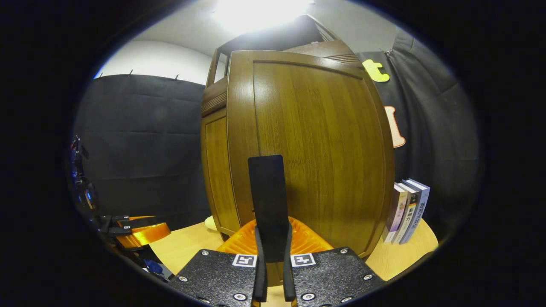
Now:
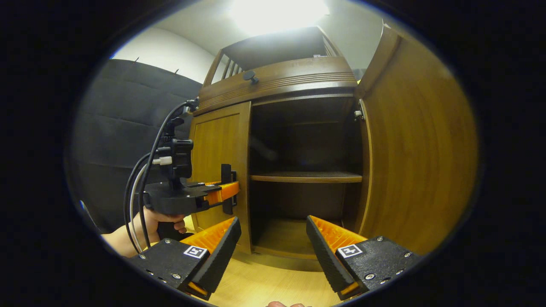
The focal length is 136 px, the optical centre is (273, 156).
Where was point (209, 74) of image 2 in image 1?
[210, 75]
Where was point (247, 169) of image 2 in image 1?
moved
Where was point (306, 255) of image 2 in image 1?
hidden
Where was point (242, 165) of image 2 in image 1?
moved
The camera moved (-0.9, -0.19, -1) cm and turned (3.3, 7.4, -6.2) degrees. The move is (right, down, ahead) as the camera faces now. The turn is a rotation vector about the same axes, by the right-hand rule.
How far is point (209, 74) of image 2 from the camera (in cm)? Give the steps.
In image 1: (210, 75)
Lens distortion: too large to triangulate
Depth by eye ≈ 37.8 cm
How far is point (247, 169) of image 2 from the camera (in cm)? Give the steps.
In image 1: it moved, so can't triangulate
Depth by eye ≈ 26.0 cm
